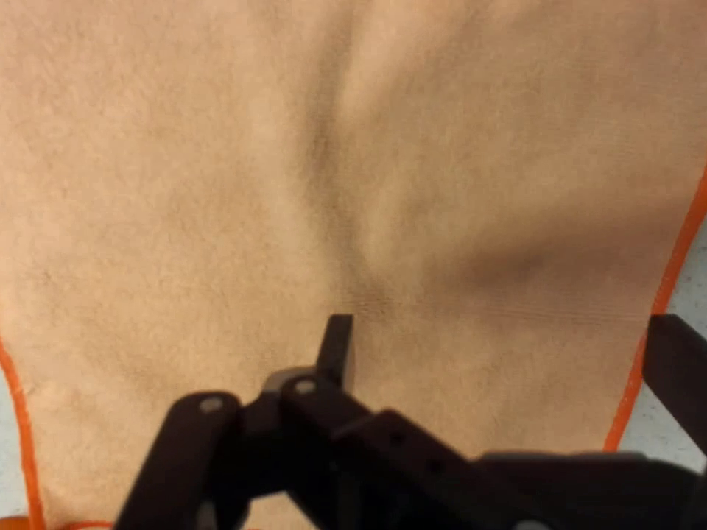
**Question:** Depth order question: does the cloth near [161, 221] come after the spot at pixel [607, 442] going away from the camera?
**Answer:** No

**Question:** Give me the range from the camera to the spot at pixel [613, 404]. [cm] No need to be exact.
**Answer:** Looks like 24 centimetres.

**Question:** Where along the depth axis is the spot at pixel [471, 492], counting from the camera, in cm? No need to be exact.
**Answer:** It's 8 centimetres away.

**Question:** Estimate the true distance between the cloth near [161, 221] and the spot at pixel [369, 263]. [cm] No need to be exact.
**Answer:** Straight line: 8 centimetres.

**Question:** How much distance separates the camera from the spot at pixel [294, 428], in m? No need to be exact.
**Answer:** The spot at pixel [294, 428] sits about 0.11 metres away.

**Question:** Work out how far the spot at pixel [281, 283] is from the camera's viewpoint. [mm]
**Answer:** 218 millimetres or so.

